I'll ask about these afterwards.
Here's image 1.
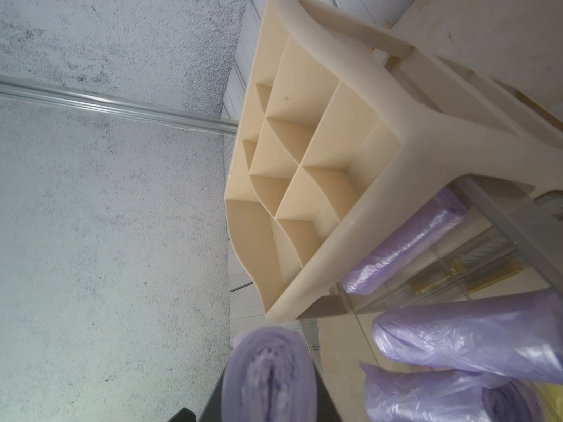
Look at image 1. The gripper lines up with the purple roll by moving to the right.
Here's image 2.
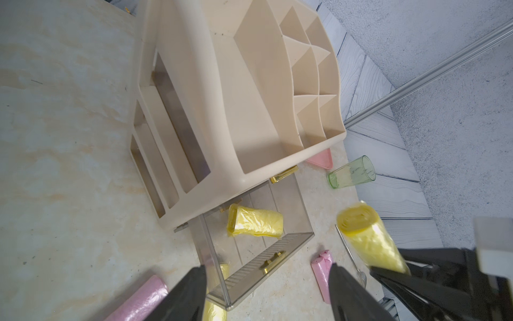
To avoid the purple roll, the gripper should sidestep right.
